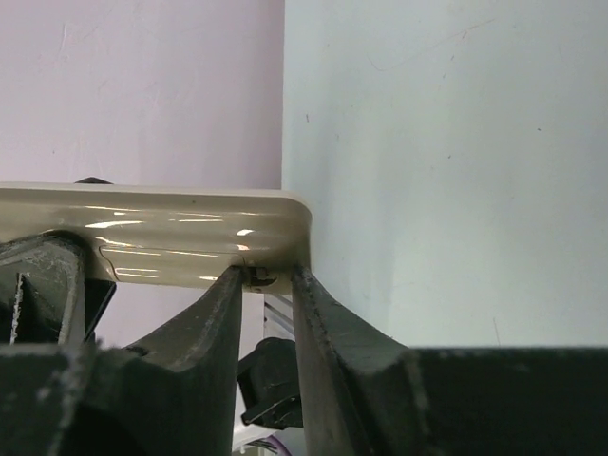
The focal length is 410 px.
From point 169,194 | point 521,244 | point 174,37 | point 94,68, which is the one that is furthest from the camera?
point 174,37

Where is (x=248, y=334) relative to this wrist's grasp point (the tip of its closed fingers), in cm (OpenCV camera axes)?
(-9.3, 18.5, 62.1)

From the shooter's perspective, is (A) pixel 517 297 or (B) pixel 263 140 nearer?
(A) pixel 517 297

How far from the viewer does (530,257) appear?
1.025 feet

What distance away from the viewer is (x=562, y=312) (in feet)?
0.961

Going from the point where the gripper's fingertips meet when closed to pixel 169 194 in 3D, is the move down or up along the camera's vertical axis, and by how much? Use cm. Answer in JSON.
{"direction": "up", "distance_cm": 3.0}

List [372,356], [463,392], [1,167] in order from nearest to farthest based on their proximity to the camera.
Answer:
[463,392], [372,356], [1,167]

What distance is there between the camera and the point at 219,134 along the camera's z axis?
69.9 centimetres

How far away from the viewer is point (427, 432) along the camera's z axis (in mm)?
35

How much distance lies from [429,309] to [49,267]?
1.119ft

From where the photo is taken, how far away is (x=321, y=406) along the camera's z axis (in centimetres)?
7.6

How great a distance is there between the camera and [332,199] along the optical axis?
1.799 ft

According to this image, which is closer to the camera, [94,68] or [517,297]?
[517,297]

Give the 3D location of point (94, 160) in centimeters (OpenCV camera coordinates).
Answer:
(-32.9, -10.7, 61.3)

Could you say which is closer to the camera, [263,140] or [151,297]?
[151,297]

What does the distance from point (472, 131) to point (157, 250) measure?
0.977 feet

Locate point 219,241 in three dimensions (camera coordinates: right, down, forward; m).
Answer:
(-0.029, 0.005, 0.140)

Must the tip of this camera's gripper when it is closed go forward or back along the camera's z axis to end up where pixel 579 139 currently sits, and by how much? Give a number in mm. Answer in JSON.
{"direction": "forward", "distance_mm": 133}

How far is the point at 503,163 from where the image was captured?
330mm

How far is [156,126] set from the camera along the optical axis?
65.1 centimetres

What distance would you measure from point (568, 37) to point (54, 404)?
35.0 centimetres

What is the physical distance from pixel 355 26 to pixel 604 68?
0.295 meters

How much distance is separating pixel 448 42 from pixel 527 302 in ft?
0.755

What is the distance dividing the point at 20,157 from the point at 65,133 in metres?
0.072

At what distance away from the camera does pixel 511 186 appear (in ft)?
1.063

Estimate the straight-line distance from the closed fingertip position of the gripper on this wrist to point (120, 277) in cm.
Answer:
6.0

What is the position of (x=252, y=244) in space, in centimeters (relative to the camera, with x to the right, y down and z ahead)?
(-1.8, 0.6, 13.9)
